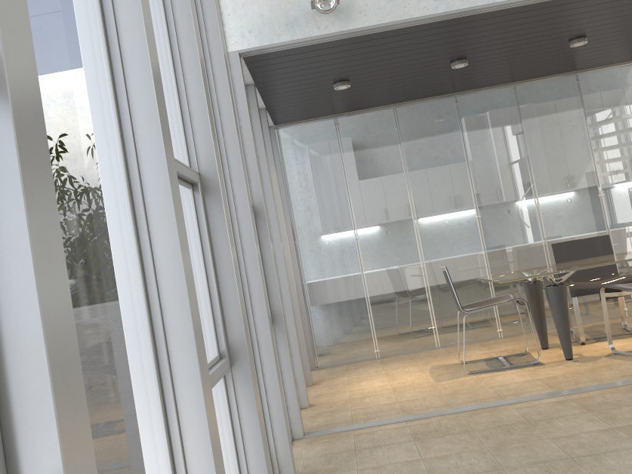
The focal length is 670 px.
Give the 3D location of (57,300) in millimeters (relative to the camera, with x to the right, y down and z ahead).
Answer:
(-384, 94, 992)

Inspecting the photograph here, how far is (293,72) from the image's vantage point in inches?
212

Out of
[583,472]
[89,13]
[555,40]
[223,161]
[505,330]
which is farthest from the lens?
[505,330]

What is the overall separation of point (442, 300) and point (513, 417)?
3.12 m

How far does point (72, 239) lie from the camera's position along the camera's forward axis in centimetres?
139

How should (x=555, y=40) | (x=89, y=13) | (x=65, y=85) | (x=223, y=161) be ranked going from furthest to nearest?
(x=555, y=40) > (x=223, y=161) > (x=89, y=13) > (x=65, y=85)

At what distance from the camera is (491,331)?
7.24 meters

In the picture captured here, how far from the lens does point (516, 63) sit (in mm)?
6414

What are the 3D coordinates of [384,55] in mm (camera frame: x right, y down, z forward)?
(554, -1466, 5374)

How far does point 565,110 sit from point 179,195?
6.31m

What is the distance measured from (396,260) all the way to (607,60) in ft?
9.96

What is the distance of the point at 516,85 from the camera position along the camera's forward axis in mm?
7403

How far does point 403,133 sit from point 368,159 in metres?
0.49

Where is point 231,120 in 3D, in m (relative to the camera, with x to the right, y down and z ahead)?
(-0.47, -0.65, 3.70)

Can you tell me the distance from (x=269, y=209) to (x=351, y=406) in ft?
5.57

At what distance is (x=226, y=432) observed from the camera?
2622 mm

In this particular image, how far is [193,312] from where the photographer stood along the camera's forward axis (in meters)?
1.88

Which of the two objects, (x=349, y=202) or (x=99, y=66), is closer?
(x=99, y=66)

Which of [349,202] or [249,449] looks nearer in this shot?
[249,449]

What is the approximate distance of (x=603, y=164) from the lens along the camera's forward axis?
7254 millimetres

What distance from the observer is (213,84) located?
370 cm

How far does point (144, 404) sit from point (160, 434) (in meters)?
0.14

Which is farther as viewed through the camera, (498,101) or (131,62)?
(498,101)
